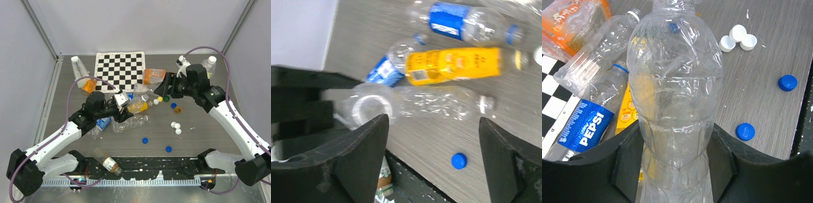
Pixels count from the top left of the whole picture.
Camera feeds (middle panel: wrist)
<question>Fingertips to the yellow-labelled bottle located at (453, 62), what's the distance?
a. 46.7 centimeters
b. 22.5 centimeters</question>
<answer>b.</answer>
